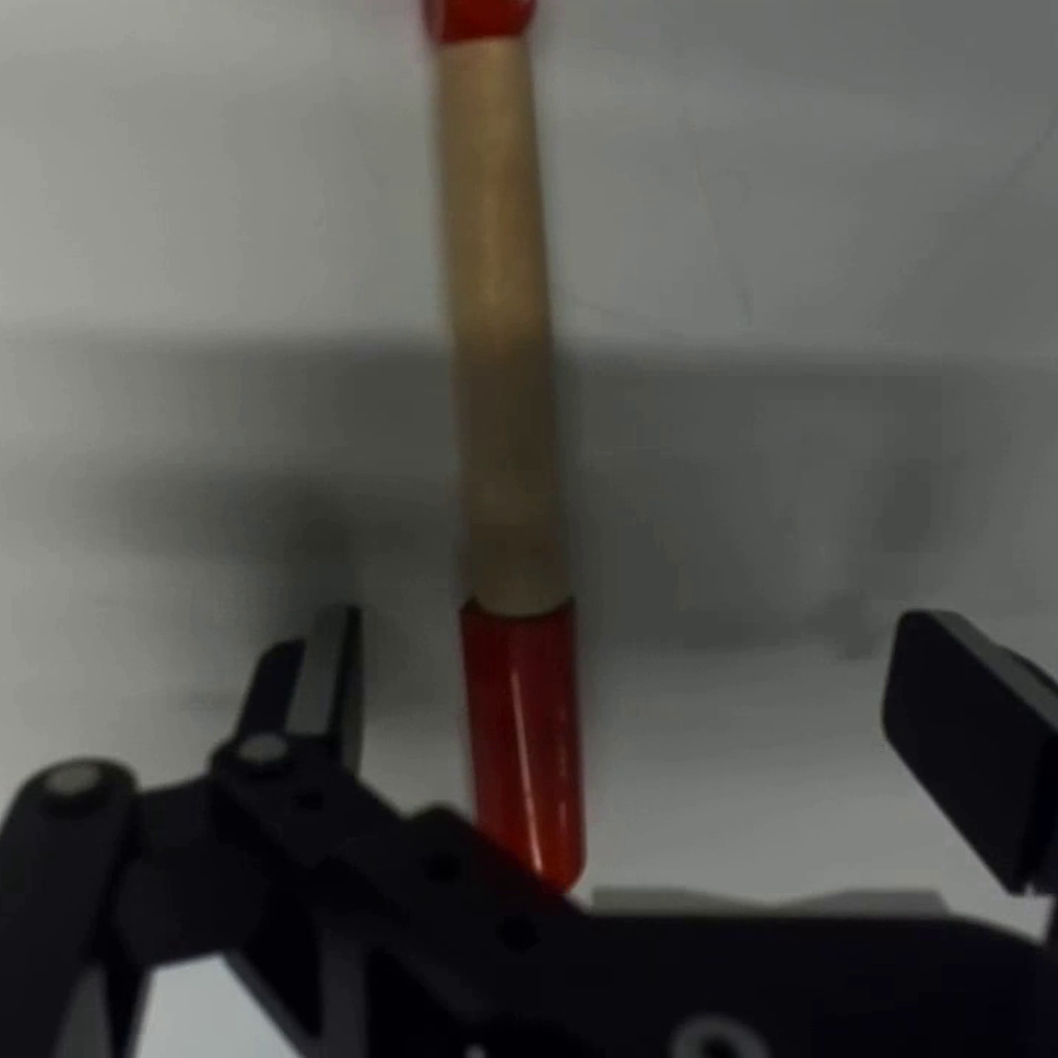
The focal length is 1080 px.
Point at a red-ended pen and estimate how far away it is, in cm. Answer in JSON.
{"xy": [519, 612], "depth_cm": 15.2}
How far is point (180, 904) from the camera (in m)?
0.111
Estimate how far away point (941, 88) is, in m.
0.151
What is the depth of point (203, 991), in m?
0.174
